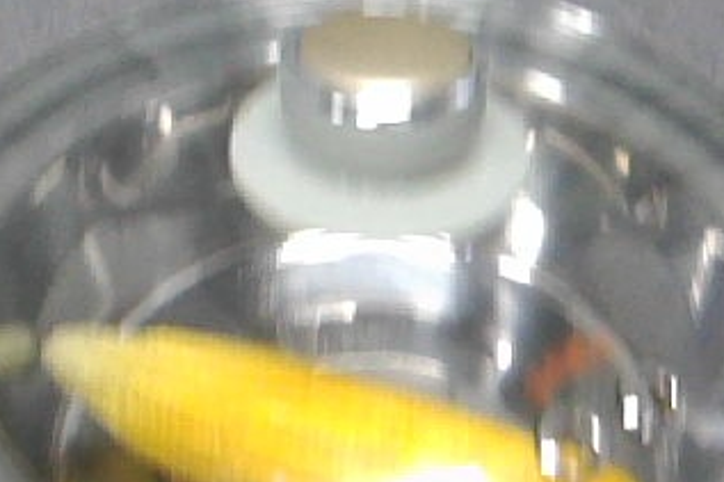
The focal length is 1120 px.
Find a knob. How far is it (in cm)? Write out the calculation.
Position in the image: (382, 97)
Edge pixels: (282, 95), (485, 95)
Span in pixels = 485 − 282 = 203 px
True span ≈ 4.4 cm
Depth = focal length × true span ÷ span in pixels = 1120 × 4.4 ÷ 203 = 24.3 cm
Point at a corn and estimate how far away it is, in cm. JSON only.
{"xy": [282, 435], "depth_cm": 29.5}
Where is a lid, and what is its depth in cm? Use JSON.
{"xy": [389, 314], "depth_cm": 38.4}
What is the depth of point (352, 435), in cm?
29.2
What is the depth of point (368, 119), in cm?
23.3
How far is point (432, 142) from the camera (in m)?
0.241
